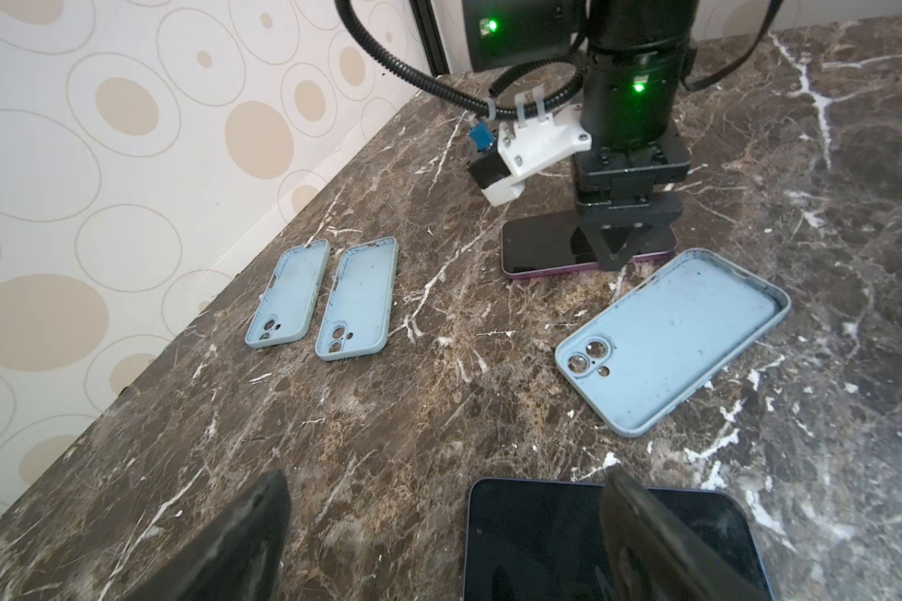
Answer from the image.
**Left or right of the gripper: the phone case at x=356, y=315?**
The lateral correction needed for the phone case at x=356, y=315 is to the left.

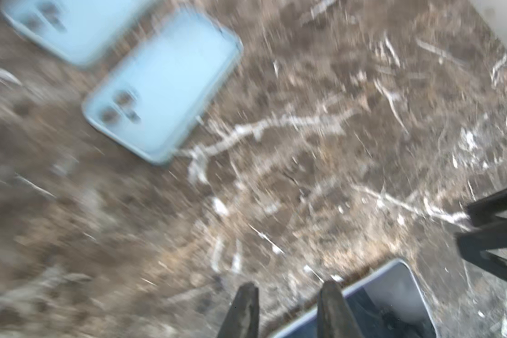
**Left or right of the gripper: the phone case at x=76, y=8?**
The lateral correction needed for the phone case at x=76, y=8 is to the left.

